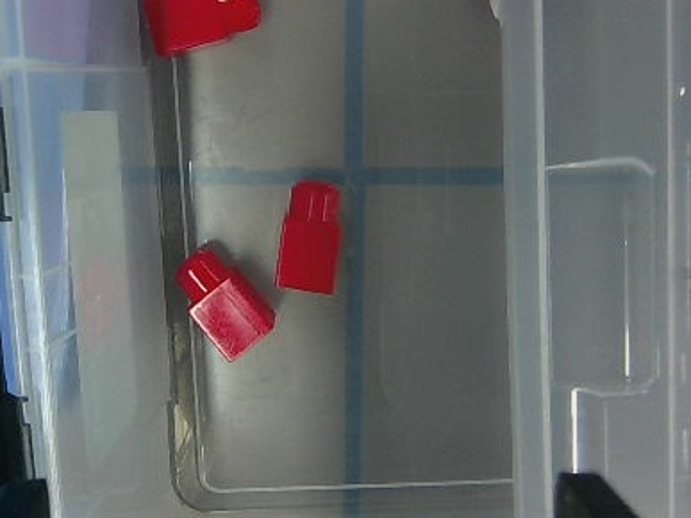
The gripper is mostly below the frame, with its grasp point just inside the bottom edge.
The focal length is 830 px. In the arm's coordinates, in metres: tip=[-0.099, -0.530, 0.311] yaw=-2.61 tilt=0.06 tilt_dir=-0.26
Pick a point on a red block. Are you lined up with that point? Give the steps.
Red block: at (231, 309)
Where the gripper would land: (284, 269)
Error right in the image ≈ -0.029 m
Error up in the image ≈ -0.022 m
Image right, in the arm's axes = (cos(yaw), sin(yaw)) = (cos(-2.61), sin(-2.61)) = (-0.862, -0.507)
Image up, in the arm's axes = (-sin(yaw), cos(yaw)) = (0.507, -0.862)
Move = error right × image right + error up × image up = -0.029 × (-0.862, -0.507) + (-0.022) × (0.507, -0.862) = (0.014, 0.034) m
New position = tip + move = (-0.099, -0.530) + (0.014, 0.034) = (-0.085, -0.496) m
Distance to move = √(0.014² + 0.034²) = 0.037 m
Lined up (within 0.02 m)? 0.037 ≥ 0.02, so no
